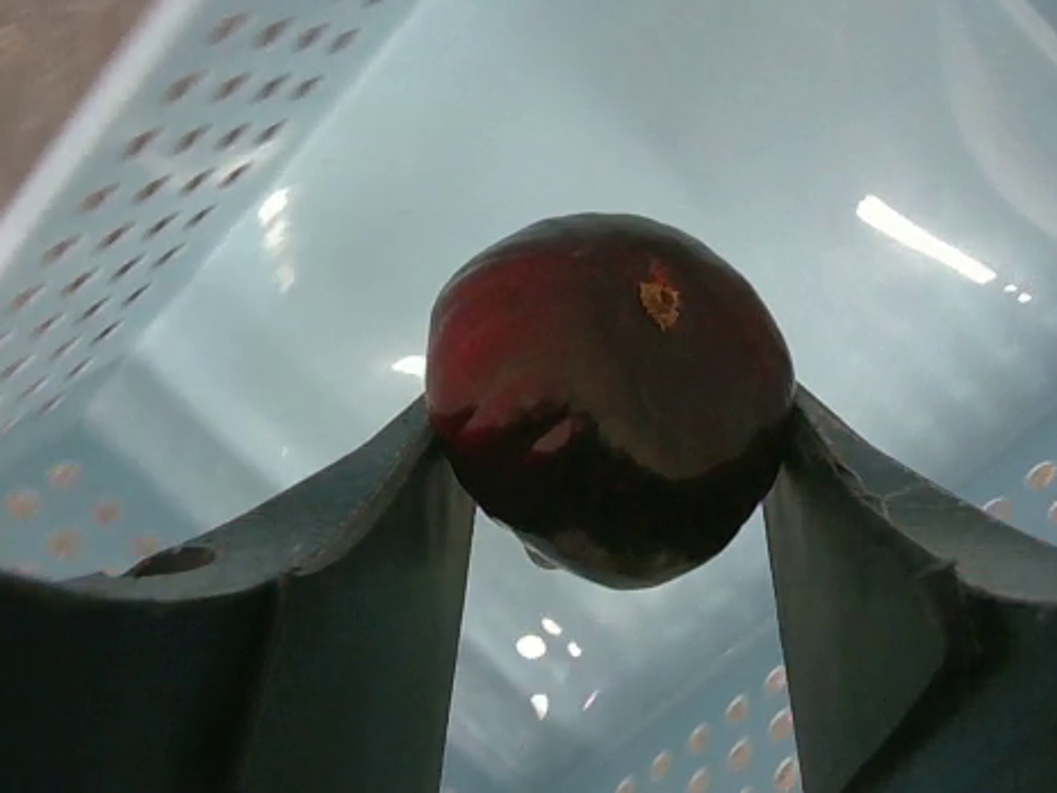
The breadth of the red fruit @ column 609, row 379 is about 0.048 meters.
In camera coordinates, the red fruit @ column 609, row 379 has a depth of 0.105 meters.
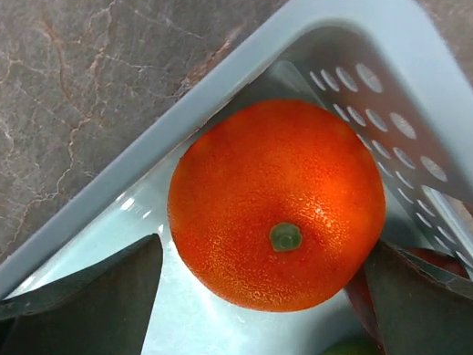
The breadth of the orange @ column 277, row 202 is about 0.071 meters.
In camera coordinates, the orange @ column 277, row 202 has a depth of 0.107 meters.
